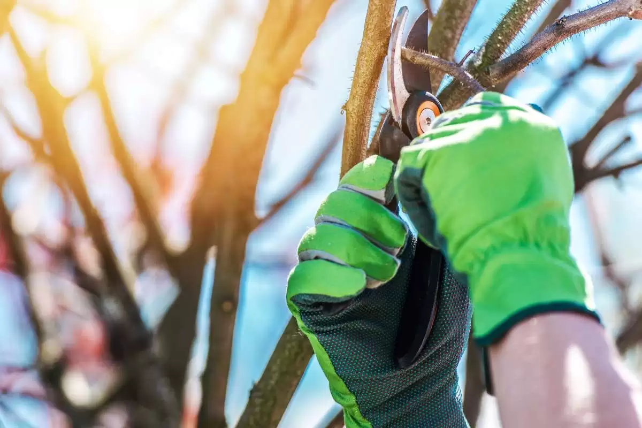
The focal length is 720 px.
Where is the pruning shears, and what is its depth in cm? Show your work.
Position in the image: (392, 140)
Endpoints: (405, 6), (418, 356)
Size in the image = √((418 − 405)² + (356 − 6)²) = 350 px
True size ≈ 20.4 cm
Distance from the camera = focal length × true size ÷ size in the image = 720 × 20.4 ÷ 350 = 42.0 cm
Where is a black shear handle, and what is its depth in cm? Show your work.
Position in the image: (420, 269)
Endpoints: (389, 113), (418, 357)
Size in the image = √((418 − 389)² + (357 − 113)²) = 246 px
True size ≈ 14.5 cm
Distance from the camera = focal length × true size ÷ size in the image = 720 × 14.5 ÷ 246 = 42.4 cm
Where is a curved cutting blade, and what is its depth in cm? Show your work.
Position in the image: (396, 67)
Endpoints: (396, 121), (401, 7)
Size in the image = √((401 − 396)² + (121 − 7)²) = 114 px
True size ≈ 6.5 cm
Distance from the camera = focal length × true size ÷ size in the image = 720 × 6.5 ÷ 114 = 41.1 cm
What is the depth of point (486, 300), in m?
0.300
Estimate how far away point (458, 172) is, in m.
0.323
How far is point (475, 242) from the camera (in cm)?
31.2
